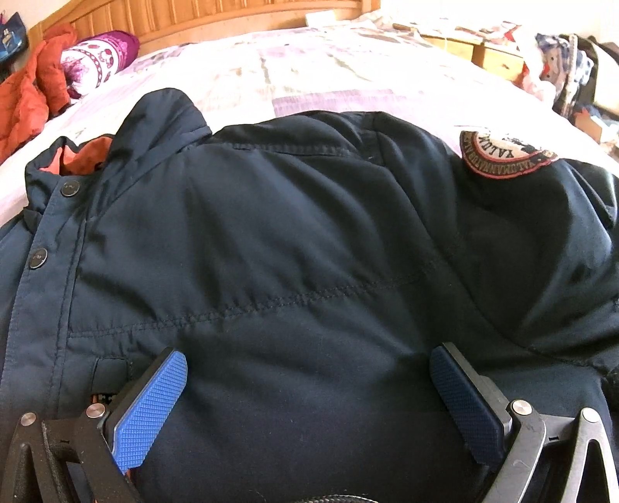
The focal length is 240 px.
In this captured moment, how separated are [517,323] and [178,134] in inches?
10.00

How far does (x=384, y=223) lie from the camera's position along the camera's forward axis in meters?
0.132

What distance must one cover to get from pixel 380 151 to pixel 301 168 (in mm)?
55

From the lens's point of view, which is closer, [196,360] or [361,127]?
[196,360]

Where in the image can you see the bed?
(310, 66)

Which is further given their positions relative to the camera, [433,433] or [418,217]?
[418,217]

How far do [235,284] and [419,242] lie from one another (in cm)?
9.7

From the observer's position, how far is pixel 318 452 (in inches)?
3.30

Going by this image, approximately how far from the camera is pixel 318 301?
0.119 metres

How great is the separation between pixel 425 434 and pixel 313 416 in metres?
0.050

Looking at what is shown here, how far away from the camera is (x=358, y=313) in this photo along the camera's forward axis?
0.117 m

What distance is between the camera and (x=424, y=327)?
4.52 inches

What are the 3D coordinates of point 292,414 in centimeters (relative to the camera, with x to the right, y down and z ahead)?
(-0.7, 6.5, 9.5)

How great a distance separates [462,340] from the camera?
4.23 inches

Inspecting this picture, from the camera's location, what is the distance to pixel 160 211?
136 millimetres

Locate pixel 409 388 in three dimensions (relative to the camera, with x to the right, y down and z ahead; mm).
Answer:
(46, 58, 100)

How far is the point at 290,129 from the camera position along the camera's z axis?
0.513ft

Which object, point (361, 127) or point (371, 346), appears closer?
point (371, 346)
